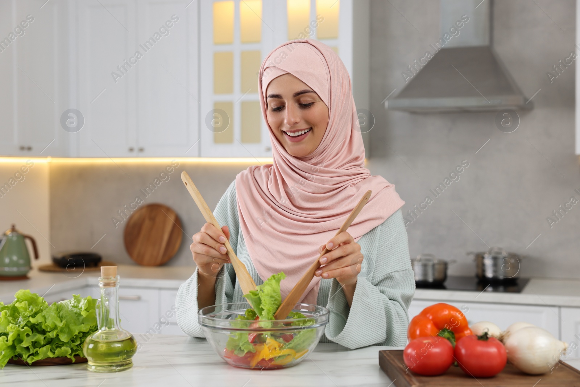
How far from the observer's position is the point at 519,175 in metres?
2.86

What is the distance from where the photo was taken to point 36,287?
2.58 meters

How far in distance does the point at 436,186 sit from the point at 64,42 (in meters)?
2.17

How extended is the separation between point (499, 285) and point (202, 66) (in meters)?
1.81

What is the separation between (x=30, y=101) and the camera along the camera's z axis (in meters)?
2.93

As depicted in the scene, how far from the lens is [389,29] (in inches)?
119

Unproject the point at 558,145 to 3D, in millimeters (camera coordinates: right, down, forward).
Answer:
(1335, -238, 2797)

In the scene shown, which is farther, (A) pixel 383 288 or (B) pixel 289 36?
(B) pixel 289 36

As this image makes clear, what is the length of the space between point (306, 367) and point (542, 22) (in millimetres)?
2481

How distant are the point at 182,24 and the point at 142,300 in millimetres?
1432

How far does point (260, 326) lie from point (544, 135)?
2352 mm

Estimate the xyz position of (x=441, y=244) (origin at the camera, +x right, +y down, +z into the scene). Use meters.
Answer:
(0.80, 0.27, 2.98)

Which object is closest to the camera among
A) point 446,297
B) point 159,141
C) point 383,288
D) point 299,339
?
point 299,339

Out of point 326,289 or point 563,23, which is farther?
point 563,23

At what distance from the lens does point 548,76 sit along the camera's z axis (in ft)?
9.17

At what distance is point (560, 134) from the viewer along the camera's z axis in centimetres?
279

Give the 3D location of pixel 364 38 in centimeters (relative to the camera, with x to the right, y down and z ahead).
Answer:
(39, -81, 294)

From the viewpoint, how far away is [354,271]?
111 centimetres

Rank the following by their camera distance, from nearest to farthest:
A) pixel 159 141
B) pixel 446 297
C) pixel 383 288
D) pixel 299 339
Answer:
1. pixel 299 339
2. pixel 383 288
3. pixel 446 297
4. pixel 159 141

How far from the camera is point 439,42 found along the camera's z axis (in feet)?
9.64

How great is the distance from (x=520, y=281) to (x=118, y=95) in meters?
2.27

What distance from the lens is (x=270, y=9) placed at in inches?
111
